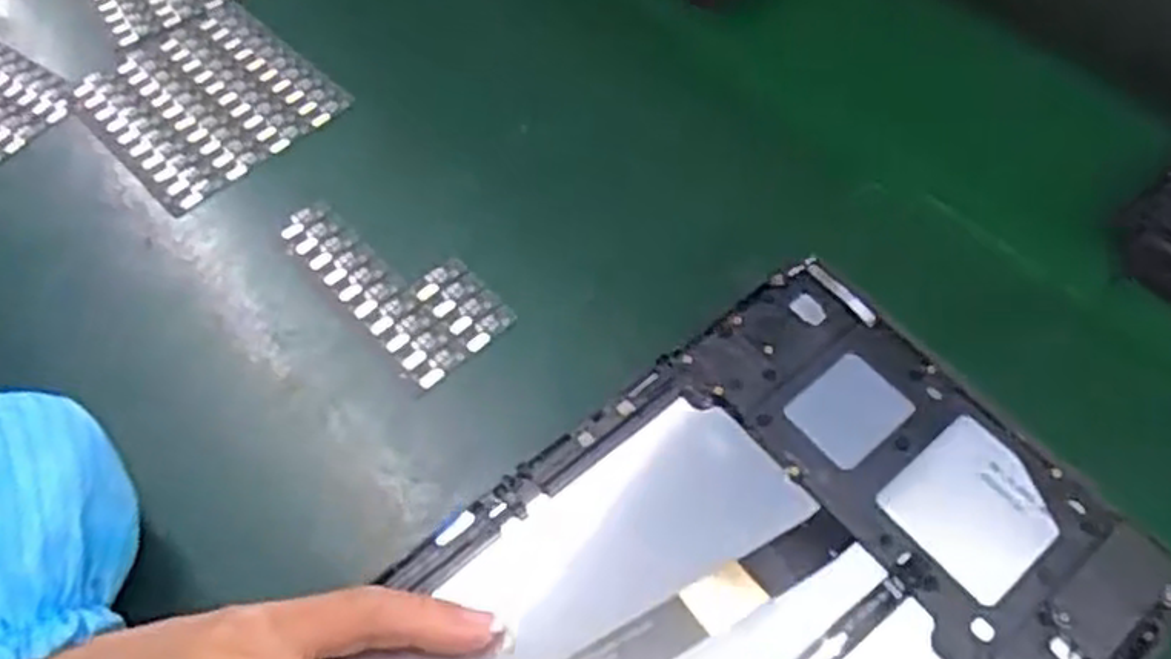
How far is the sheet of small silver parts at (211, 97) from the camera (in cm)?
43.2
